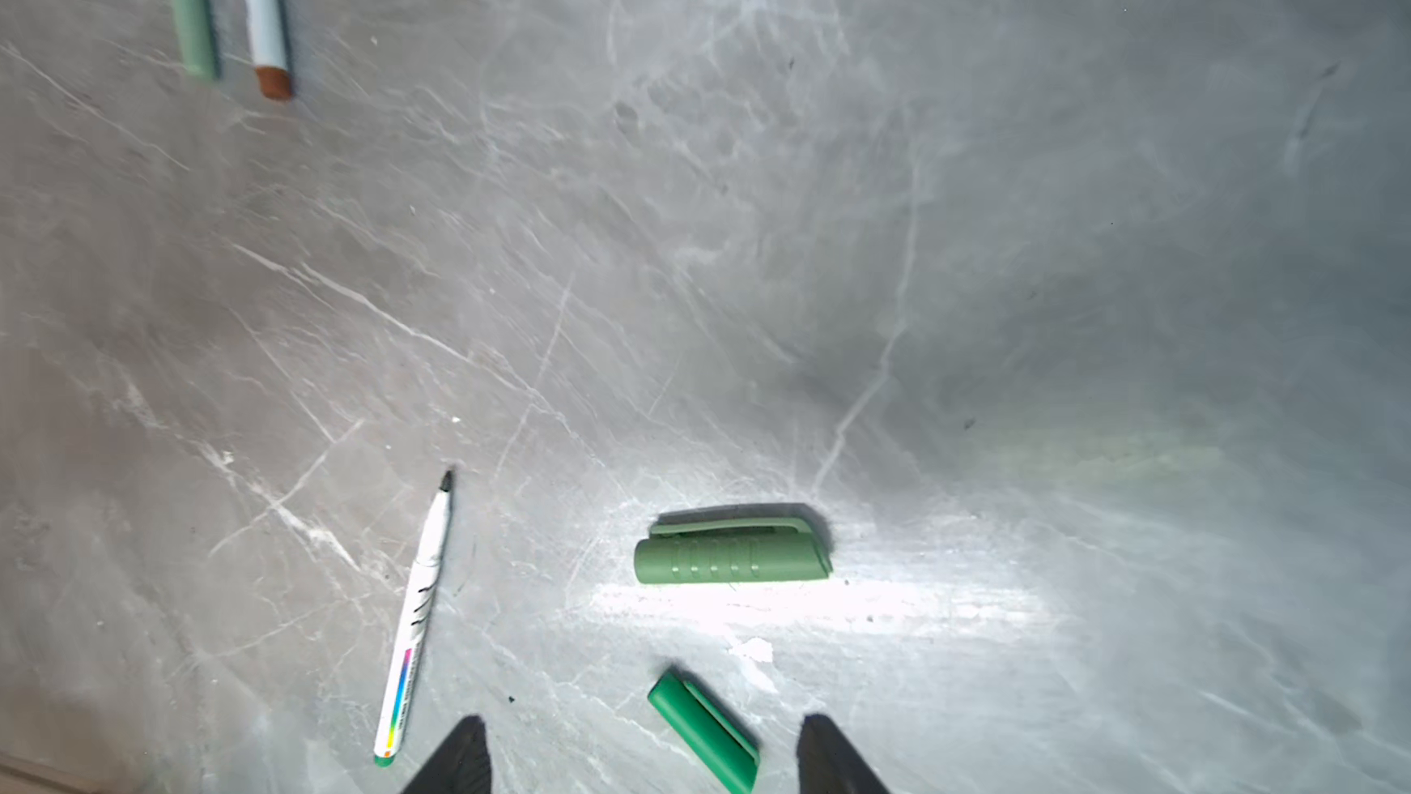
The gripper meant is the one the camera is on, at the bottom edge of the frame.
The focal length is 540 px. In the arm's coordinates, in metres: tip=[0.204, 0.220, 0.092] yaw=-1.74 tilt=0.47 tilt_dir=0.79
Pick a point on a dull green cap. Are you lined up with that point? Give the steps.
Dull green cap: pixel (730, 552)
Where the gripper would land: (741, 572)
Offset right in the picture ≈ -0.004 m
Offset up in the picture ≈ 0.004 m
Picture right, in the arm's axes = (cos(yaw), sin(yaw)) = (cos(-1.74), sin(-1.74)) = (-0.168, -0.986)
Picture up, in the arm's axes = (-sin(yaw), cos(yaw)) = (0.986, -0.168)
Move = offset right × picture right + offset up × picture up = -0.004 × (-0.168, -0.986) + 0.004 × (0.986, -0.168) = (0.005, 0.003) m
Goal = tip + move = (0.204, 0.220) + (0.005, 0.003) = (0.209, 0.223) m
Distance to move = √(0.005² + 0.003²) = 0.006 m
Lined up (within 0.02 m)? 0.006 < 0.02, so yes
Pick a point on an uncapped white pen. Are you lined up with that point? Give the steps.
Uncapped white pen: pixel (419, 616)
Where the gripper would land: (741, 572)
Offset right in the picture ≈ -0.127 m
Offset up in the picture ≈ -0.042 m
Picture right, in the arm's axes = (cos(yaw), sin(yaw)) = (cos(-1.74), sin(-1.74)) = (-0.168, -0.986)
Picture up, in the arm's axes = (-sin(yaw), cos(yaw)) = (0.986, -0.168)
Move = offset right × picture right + offset up × picture up = -0.127 × (-0.168, -0.986) + (-0.042) × (0.986, -0.168) = (-0.020, 0.132) m
Goal = tip + move = (0.204, 0.220) + (-0.020, 0.132) = (0.184, 0.352) m
Distance to move = √((-0.020)² + 0.132²) = 0.134 m
Lined up (within 0.02 m)? 0.134 ≥ 0.02, so no
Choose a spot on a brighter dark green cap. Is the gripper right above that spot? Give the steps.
Brighter dark green cap: pixel (705, 736)
Where the gripper would land: (741, 572)
Offset right in the picture ≈ -0.010 m
Offset up in the picture ≈ -0.056 m
Picture right, in the arm's axes = (cos(yaw), sin(yaw)) = (cos(-1.74), sin(-1.74)) = (-0.168, -0.986)
Picture up, in the arm's axes = (-sin(yaw), cos(yaw)) = (0.986, -0.168)
Move = offset right × picture right + offset up × picture up = -0.010 × (-0.168, -0.986) + (-0.056) × (0.986, -0.168) = (-0.054, 0.019) m
Goal = tip + move = (0.204, 0.220) + (-0.054, 0.019) = (0.150, 0.239) m
Distance to move = √((-0.054)² + 0.019²) = 0.057 m
Lined up (within 0.02 m)? 0.057 ≥ 0.02, so no
